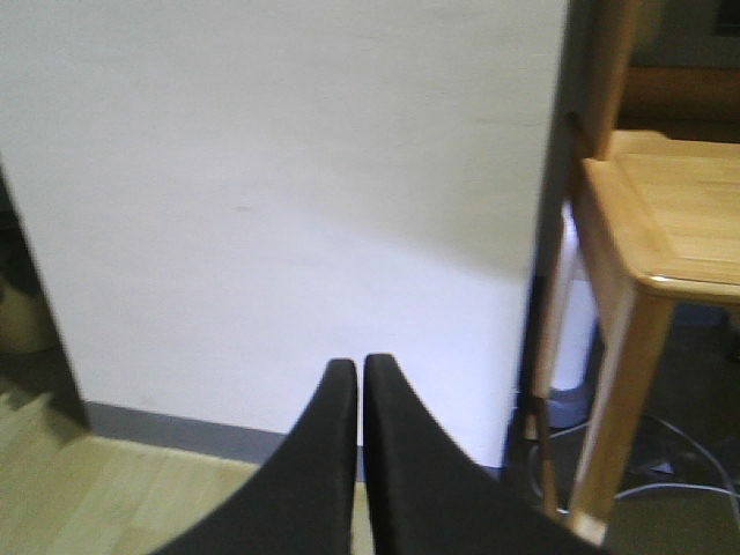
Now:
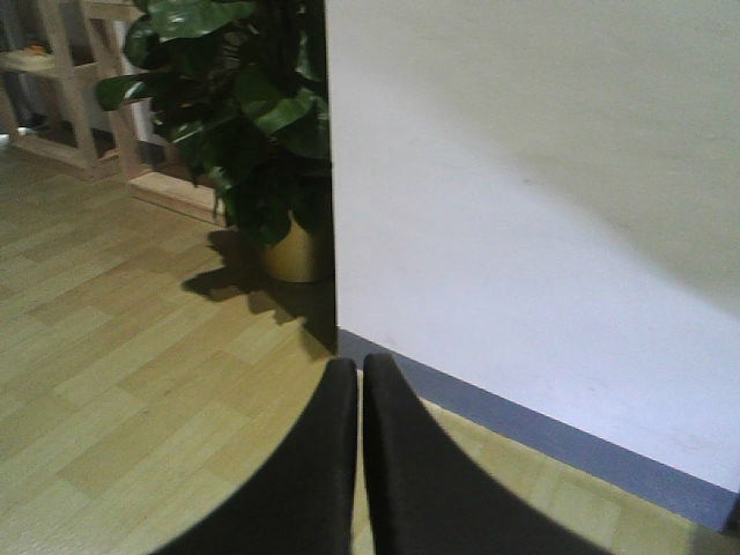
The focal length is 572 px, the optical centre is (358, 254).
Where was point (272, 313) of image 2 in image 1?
[5, 398]
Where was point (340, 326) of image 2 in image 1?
[86, 399]
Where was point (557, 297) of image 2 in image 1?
[303, 322]
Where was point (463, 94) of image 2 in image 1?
[148, 122]
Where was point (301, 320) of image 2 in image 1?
[44, 398]
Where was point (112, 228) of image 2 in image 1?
out of view
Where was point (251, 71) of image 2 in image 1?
out of view
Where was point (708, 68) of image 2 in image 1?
[379, 75]
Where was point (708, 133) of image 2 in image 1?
[394, 140]
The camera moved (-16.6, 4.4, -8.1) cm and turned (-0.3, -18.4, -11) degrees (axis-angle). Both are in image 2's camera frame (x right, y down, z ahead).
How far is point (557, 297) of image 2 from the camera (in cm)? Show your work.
Same point in image 1: (303, 322)
Lens distortion: small
With the camera's turn undone = (303, 322) rotated by (0.3, 18.4, 11) degrees = (476, 326)
Parallax in x = 476 - 557 = -81 px
Pixels from centre = 476 - 358 = 118 px
Depth = (focal length * move right - pixels from centre * move ahead) / parallax = (572 * (-16.6) - 118 * (-8.1)) / (-81) = (-9495.2 - (-955.8)) / (-81) = -8539.4 / (-81) = 105.4 cm
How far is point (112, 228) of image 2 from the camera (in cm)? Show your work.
Same point in image 1: out of view, so can't triangulate
Estimated depth ~ 220.3 cm
